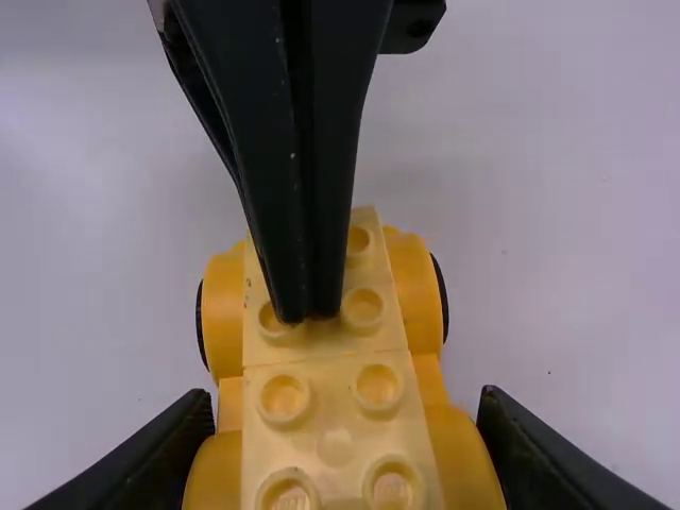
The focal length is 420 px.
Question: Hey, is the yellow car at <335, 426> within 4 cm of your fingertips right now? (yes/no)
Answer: yes

